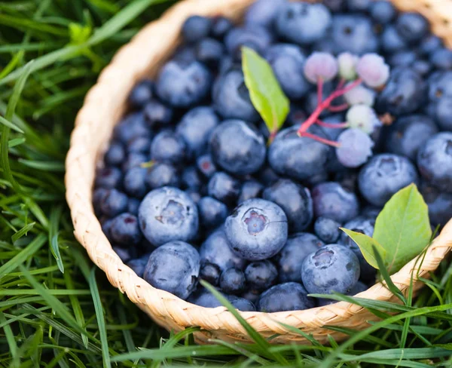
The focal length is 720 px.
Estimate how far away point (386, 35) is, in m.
0.223
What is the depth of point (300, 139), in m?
0.196
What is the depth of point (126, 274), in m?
0.179
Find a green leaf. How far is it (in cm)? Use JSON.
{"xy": [264, 90], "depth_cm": 20.5}
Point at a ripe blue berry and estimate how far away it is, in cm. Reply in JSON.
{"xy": [257, 229], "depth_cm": 18.2}
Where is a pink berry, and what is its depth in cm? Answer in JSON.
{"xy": [320, 67], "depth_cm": 20.6}
